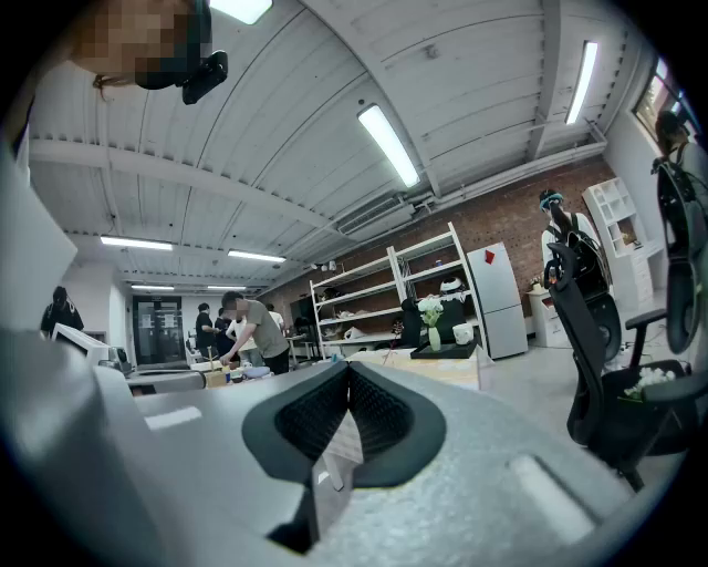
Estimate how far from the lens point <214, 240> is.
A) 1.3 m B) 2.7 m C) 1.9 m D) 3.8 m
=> B)
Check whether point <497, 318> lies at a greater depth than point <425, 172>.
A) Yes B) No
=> B)
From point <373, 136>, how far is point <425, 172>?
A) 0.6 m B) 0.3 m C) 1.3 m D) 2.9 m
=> C)
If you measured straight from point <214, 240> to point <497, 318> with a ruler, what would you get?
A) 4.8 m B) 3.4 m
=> A)
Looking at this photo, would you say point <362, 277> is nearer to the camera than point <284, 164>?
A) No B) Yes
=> A)
